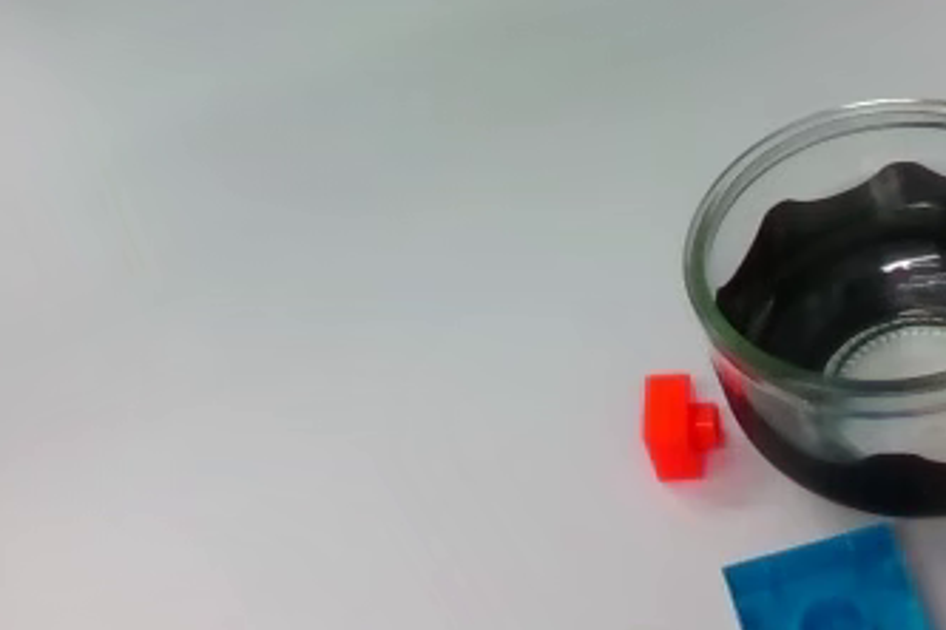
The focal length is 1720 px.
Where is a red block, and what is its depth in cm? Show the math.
Pixel: (683, 421)
Endpoints: (683, 376), (683, 481)
Size in the image = 481 - 376 = 105 px
Physical size ≈ 2.1 cm
Depth = focal length × physical size / size in the image = 1720 × 2.1 / 105 = 34.4 cm
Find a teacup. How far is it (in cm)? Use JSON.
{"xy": [901, 310], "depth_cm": 35.8}
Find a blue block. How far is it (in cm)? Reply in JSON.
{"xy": [836, 617], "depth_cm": 30.5}
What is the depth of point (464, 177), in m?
0.442
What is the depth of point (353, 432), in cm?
38.9
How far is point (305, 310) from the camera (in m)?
0.424
